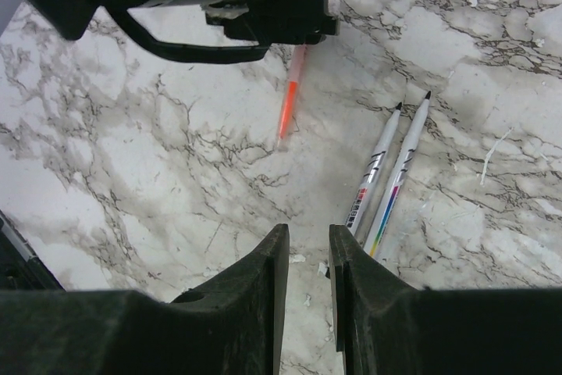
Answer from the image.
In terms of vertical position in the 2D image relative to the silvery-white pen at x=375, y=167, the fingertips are further down.
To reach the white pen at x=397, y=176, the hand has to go right.
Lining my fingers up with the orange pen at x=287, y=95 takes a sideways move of 2.2 cm to the left.
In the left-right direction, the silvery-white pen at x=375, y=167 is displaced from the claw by 4.2 cm to the right.
